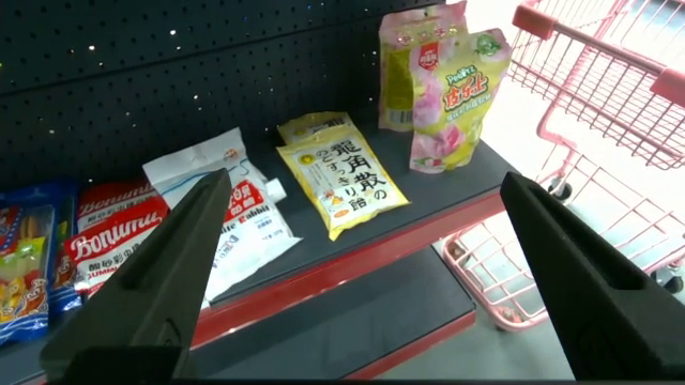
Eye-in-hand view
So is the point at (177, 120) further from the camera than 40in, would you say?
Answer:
no
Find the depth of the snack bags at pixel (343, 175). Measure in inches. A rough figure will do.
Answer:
21
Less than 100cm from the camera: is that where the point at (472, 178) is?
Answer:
yes
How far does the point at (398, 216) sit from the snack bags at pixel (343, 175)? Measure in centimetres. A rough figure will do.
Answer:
10
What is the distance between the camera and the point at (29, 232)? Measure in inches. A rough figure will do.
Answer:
18
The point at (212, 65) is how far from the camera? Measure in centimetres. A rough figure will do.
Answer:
52
